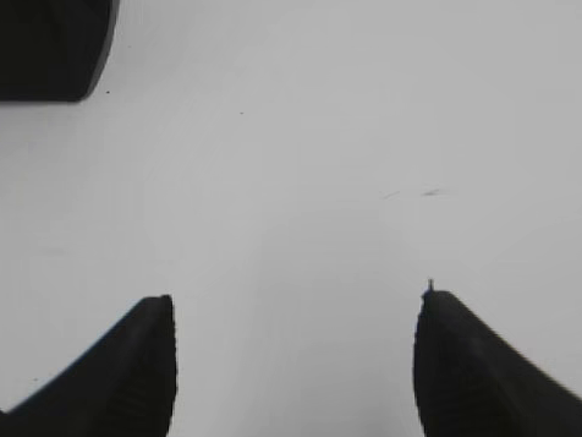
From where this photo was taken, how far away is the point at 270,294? Approximately 34.7 centimeters.
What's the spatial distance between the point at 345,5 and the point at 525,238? My estimate is 23.8 centimeters.
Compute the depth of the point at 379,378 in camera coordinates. 32.1 centimeters.
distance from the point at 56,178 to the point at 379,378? About 23.7 centimeters, straight-line.
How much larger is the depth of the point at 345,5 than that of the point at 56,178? Close to 9.2 centimeters.
